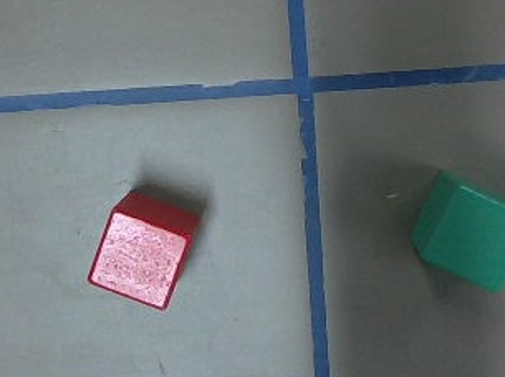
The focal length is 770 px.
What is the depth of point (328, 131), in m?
0.486
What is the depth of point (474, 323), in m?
0.498
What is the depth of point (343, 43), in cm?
47.9
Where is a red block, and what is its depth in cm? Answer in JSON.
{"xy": [148, 233], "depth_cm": 45.2}
